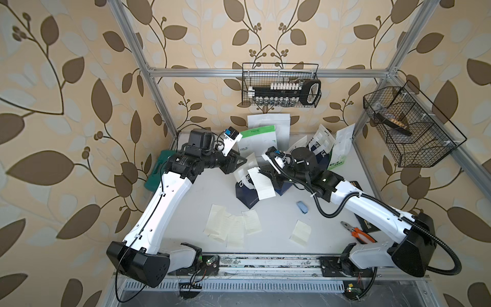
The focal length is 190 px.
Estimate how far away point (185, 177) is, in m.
0.469
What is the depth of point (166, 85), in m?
1.022
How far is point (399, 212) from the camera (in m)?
0.440
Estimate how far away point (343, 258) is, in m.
0.668
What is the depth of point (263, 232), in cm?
84.2
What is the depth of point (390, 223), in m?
0.435
